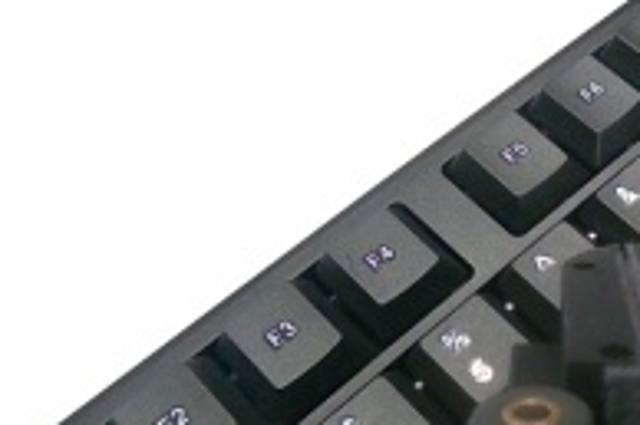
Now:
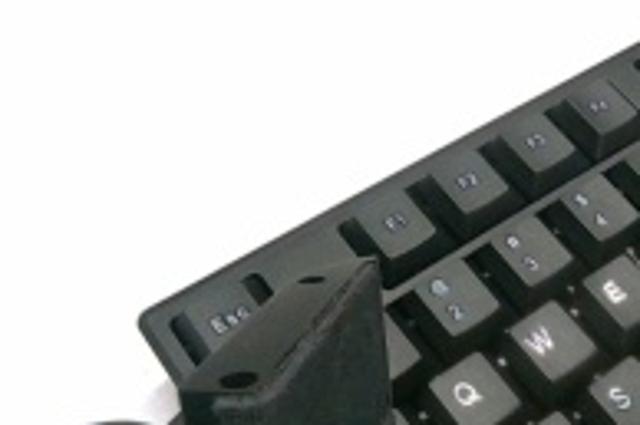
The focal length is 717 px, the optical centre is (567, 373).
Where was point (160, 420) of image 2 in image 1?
out of view
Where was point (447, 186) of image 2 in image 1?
out of view
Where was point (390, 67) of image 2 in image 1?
[123, 203]
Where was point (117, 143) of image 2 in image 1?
out of view
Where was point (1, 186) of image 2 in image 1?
out of view
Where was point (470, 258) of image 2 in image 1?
out of view
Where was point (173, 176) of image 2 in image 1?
out of view
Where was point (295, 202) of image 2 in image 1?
out of view
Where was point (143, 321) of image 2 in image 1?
out of view
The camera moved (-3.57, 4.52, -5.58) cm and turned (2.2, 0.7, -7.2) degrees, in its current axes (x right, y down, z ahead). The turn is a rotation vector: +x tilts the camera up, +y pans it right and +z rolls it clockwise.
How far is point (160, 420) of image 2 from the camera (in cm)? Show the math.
Match in image 1: out of view, so can't triangulate
Estimated depth ≈ 14.8 cm
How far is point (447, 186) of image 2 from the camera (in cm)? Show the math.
Match in image 1: out of view, so can't triangulate
Estimated depth ≈ 15.3 cm
